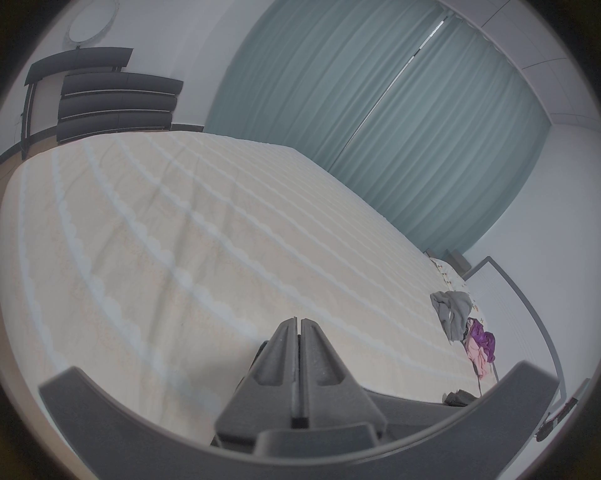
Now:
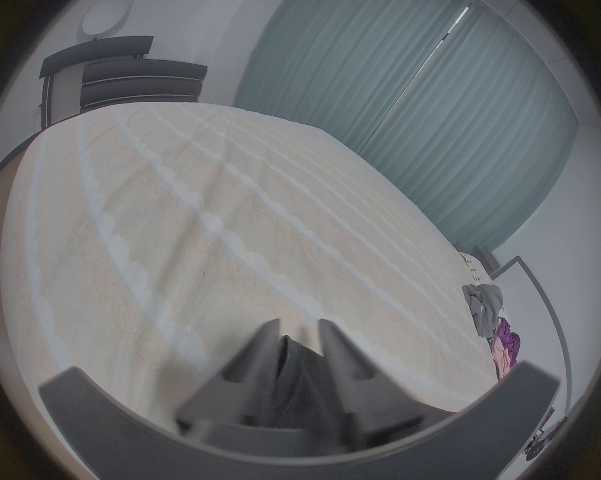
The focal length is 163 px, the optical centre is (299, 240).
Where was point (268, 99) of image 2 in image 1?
[242, 116]
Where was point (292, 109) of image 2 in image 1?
[265, 126]
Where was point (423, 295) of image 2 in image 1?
[381, 315]
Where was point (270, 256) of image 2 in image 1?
[234, 302]
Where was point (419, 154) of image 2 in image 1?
[387, 168]
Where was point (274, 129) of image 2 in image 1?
[243, 157]
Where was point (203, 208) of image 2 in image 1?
[175, 264]
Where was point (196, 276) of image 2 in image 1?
[176, 327]
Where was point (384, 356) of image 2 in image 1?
hidden
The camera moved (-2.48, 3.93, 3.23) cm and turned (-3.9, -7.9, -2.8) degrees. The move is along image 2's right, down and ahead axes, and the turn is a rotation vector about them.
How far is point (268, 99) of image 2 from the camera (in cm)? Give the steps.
In image 1: (242, 116)
Lens distortion: too large to triangulate
Estimated depth: about 137.9 cm
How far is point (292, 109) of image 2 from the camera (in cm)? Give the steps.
In image 1: (265, 126)
Lens distortion: too large to triangulate
Estimated depth: about 134.0 cm
